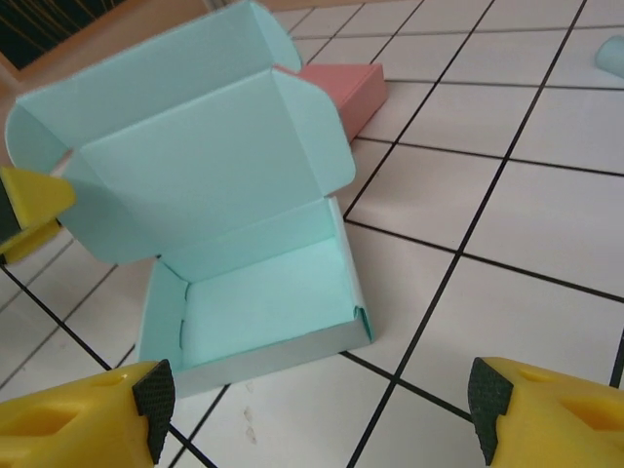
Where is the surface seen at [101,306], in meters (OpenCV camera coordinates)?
(-0.196, 0.064, 0.358)

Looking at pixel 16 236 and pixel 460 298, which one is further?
pixel 460 298

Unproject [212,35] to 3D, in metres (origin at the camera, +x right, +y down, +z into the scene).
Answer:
(-0.053, -0.107, 0.202)

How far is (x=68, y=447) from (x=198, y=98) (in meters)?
0.204

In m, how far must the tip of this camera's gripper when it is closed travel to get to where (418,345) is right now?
0.164

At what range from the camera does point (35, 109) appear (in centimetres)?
21.6

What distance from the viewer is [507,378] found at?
7.6 cm

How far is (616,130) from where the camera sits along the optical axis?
292 mm

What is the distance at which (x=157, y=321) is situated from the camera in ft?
0.924

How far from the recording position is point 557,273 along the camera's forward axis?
240 mm

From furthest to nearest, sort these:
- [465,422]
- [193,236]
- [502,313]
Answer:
[193,236]
[502,313]
[465,422]

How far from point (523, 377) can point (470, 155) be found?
28.3cm

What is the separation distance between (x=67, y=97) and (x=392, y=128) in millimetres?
277

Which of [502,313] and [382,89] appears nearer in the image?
[502,313]

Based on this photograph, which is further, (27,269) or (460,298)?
(27,269)

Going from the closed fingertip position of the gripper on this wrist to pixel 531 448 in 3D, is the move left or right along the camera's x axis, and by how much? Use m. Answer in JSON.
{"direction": "right", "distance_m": 0.037}

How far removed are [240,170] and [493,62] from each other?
30.6cm

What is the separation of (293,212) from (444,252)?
0.371ft

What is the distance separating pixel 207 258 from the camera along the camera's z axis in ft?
1.029

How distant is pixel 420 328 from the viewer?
0.811 feet

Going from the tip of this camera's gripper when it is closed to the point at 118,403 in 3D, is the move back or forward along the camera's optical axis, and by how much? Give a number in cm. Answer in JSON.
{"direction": "back", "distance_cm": 2.3}

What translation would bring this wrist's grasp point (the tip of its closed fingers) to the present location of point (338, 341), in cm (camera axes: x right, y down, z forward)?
(1.5, 3.1, 15.0)

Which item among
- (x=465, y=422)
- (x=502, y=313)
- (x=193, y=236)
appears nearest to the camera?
(x=465, y=422)

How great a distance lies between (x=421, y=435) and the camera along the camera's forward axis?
209mm

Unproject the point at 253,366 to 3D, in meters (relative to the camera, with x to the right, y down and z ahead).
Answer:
(-0.038, 0.084, 0.252)

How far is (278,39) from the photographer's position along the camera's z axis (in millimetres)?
200

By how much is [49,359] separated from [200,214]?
0.204 meters
